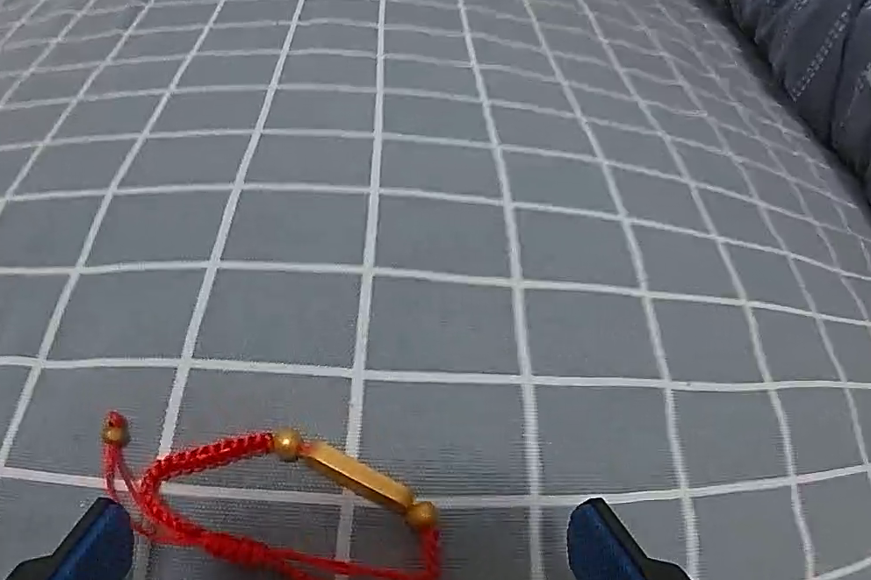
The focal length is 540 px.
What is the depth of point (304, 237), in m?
0.175
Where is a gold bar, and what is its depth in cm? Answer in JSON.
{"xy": [353, 476], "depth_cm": 12.8}
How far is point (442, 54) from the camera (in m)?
0.247
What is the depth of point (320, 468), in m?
0.132
